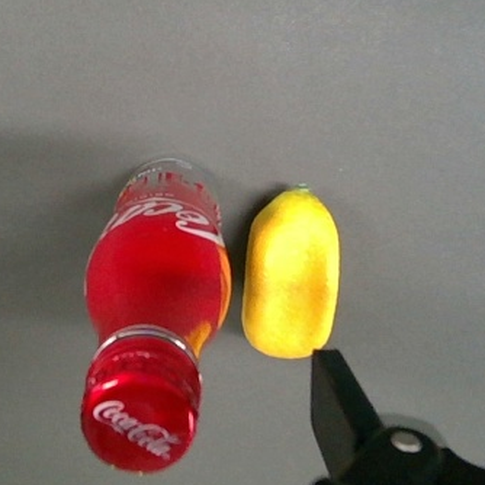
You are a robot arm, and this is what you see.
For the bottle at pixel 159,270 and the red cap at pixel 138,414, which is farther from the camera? The bottle
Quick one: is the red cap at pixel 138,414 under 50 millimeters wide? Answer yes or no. Yes
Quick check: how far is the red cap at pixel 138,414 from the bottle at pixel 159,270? 2.0 inches
